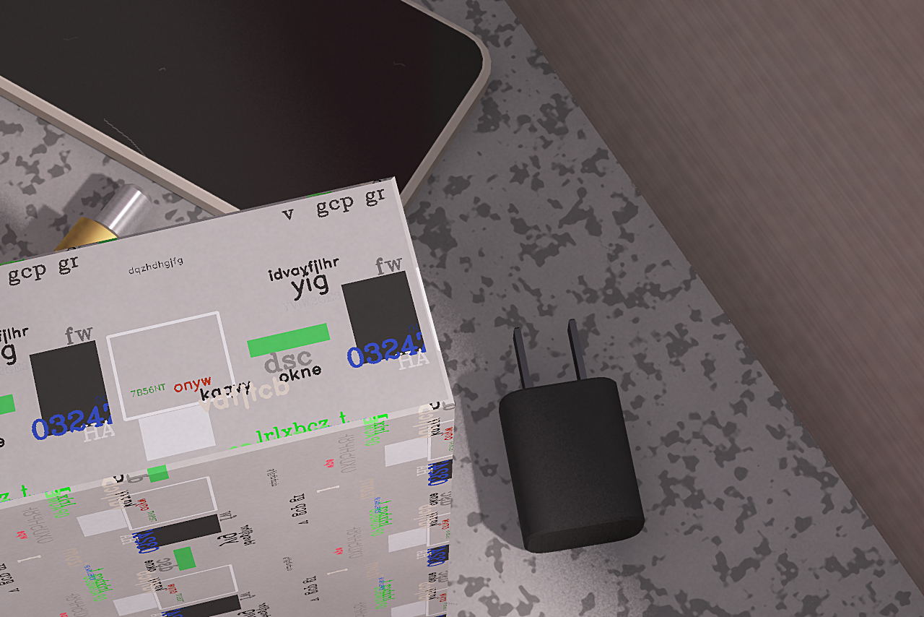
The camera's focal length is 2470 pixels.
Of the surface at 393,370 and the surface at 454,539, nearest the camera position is the surface at 393,370.
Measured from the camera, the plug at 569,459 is 54.4 cm away.
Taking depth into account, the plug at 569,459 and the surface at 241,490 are 15.5 cm apart.
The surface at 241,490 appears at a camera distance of 40.1 cm.
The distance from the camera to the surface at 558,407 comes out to 54.9 cm.
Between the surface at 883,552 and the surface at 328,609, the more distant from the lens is the surface at 883,552.
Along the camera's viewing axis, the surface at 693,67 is 51.3 cm out.
